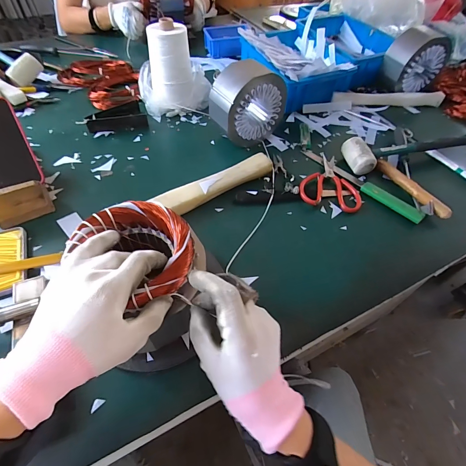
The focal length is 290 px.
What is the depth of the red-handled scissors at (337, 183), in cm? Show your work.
Opposite edges: (312, 173), (353, 213)
True size parallel to the image plane ~ 11.1 cm
Size in pixels = sqrt((353 - 312)**2 + (213 - 173)**2) = 57 px
Distance from the camera = focal length * true size / size in pixels = 290 * 11.1 / 57 = 56.5 cm
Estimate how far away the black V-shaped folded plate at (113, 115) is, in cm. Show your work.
Opposite edges: (85, 122), (146, 113)
True size parallel to the image plane ~ 14.1 cm
Size in pixels = sqrt((146 - 85)**2 + (122 - 113)**2) = 62 px
Distance from the camera = focal length * true size / size in pixels = 290 * 14.1 / 62 = 66.0 cm
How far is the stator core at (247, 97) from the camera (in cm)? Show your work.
Opposite edges: (247, 59), (247, 147)
True size parallel to the image plane ~ 18.2 cm
Size in pixels = 147 - 59 = 88 px
Distance from the camera = focal length * true size / size in pixels = 290 * 18.2 / 88 = 60.0 cm
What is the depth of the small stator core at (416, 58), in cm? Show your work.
Opposite edges: (440, 33), (394, 91)
True size parallel to the image plane ~ 18.6 cm
Size in pixels = sqrt((440 - 394)**2 + (91 - 33)**2) = 74 px
Distance from the camera = focal length * true size / size in pixels = 290 * 18.6 / 74 = 72.9 cm
